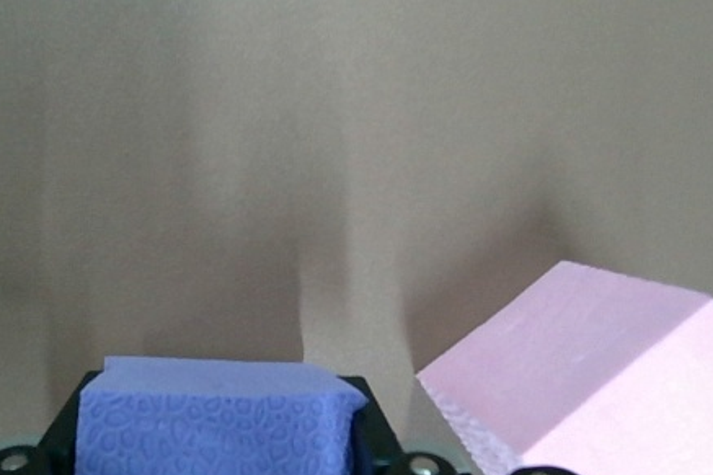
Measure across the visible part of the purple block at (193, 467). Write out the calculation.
True span ≈ 5.5 cm
Edges: (75, 463), (351, 474)
Span in the image = sqrt((351 - 75)^2 + (474 - 463)^2) = 276 px
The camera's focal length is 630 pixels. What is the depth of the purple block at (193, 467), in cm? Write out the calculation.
Distance = focal length * true span / span in the image = 630 * 5.5 / 276 = 12.6 cm
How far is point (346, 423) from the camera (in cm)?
13.3
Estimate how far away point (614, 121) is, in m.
0.207
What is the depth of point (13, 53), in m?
0.176
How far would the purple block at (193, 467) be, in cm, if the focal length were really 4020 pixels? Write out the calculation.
Distance = focal length * true span / span in the image = 4020 * 5.5 / 276 = 80.1 cm
